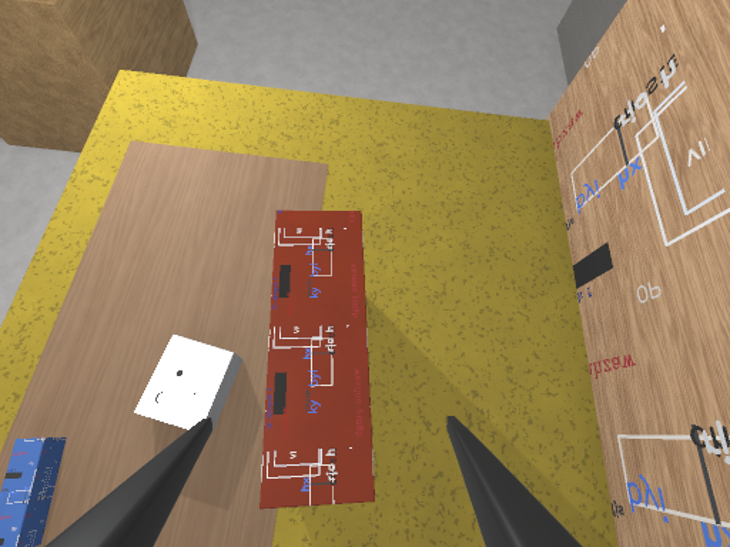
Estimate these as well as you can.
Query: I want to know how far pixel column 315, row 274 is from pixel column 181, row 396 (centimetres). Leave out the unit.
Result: 22.9
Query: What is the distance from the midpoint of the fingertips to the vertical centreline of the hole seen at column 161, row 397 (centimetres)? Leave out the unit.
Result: 19.4
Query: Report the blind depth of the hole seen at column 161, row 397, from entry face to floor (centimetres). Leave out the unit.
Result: 0.7
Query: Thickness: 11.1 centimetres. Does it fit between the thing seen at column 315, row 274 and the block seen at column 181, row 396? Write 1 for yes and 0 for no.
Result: 0
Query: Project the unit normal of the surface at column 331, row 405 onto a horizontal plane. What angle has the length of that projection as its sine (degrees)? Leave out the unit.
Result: 0
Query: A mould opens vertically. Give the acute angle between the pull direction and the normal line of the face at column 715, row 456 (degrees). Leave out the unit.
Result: 90
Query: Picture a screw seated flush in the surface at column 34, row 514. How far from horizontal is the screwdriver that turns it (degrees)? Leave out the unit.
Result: 0
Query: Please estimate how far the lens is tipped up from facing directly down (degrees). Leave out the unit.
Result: 23
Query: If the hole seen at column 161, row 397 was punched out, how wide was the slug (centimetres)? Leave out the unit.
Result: 1.3
